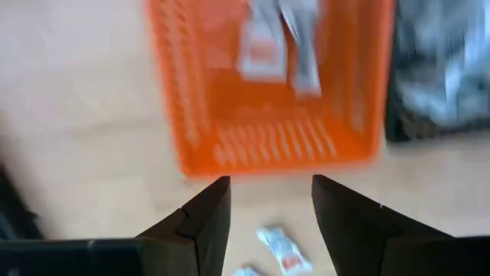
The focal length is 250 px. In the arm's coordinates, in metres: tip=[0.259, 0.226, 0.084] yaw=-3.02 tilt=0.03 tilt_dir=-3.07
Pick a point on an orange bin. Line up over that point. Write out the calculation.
Orange bin: pixel (267, 91)
Going straight down, the gripper lands at: (260, 141)
Gap right in the picture: about 0.006 m
Gap up in the picture: about 0.027 m
Picture right, in the arm's axes = (cos(yaw), sin(yaw)) = (cos(-3.02), sin(-3.02)) = (-0.993, -0.121)
Picture up, in the arm's axes = (-sin(yaw), cos(yaw)) = (0.121, -0.993)
Move = gap right * picture right + gap up * picture up = 0.006 * (-0.993, -0.121) + 0.027 * (0.121, -0.993) = (-0.003, -0.028) m
New position = tip + move = (0.259, 0.226) + (-0.003, -0.028) = (0.256, 0.198) m
Length of the move = sqrt((-0.003)^2 + (-0.028)^2) = 0.028 m
Lined up to begin with (within 0.02 m)? 0.028 >= 0.02, so no
